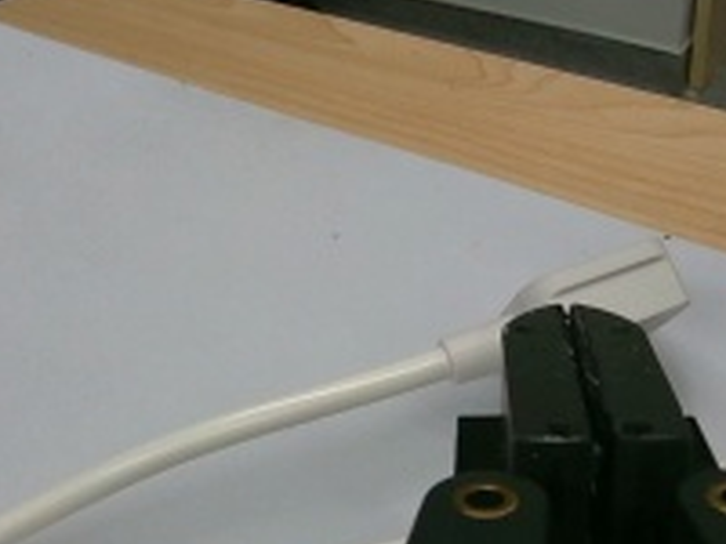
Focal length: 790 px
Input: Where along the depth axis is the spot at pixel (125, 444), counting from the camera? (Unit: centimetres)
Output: 19.9 centimetres
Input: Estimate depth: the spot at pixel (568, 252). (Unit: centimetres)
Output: 21.6 centimetres
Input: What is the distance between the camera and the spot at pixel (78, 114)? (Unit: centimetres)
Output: 32.1 centimetres
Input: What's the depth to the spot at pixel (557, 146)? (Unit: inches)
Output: 11.3 inches
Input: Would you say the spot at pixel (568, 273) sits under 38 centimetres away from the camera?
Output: yep
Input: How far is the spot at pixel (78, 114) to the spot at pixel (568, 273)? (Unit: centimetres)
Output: 22.7 centimetres
